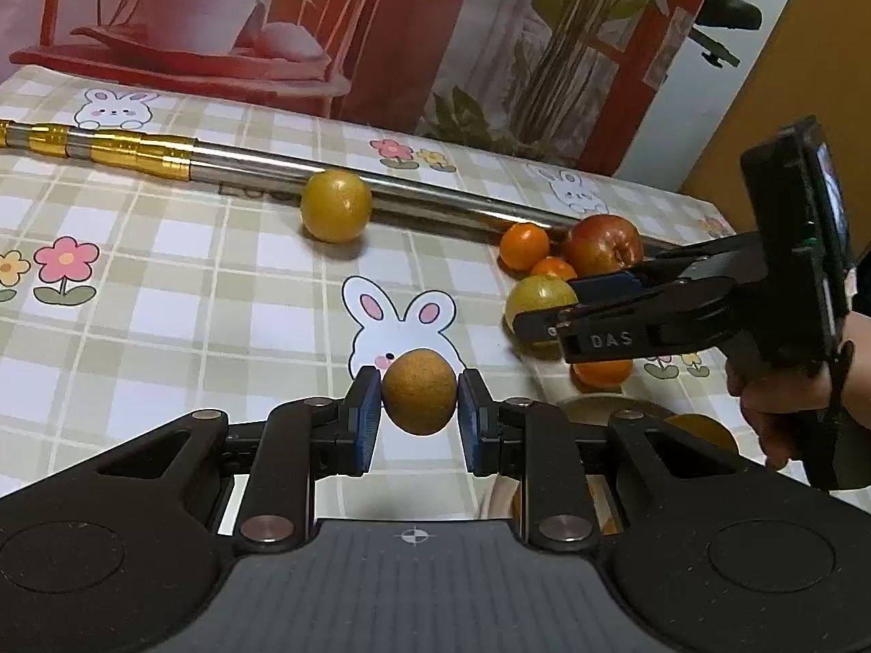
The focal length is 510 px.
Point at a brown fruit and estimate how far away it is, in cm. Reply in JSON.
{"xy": [419, 392], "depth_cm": 13.8}
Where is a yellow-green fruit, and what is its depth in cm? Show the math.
Position in the image: (336, 206)
Edge pixels: (335, 169), (335, 245)
Apparent span = 245 - 169 = 76 px
Real span ≈ 4.8 cm
Distance = focal length × real span / apparent span = 510 × 4.8 / 76 = 32.2 cm
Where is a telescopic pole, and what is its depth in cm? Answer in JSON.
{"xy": [264, 167], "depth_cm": 33.1}
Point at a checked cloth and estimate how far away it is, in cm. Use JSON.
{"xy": [169, 276], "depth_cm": 26.2}
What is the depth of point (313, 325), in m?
0.273
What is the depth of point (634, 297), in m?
0.222
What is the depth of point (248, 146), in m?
0.389
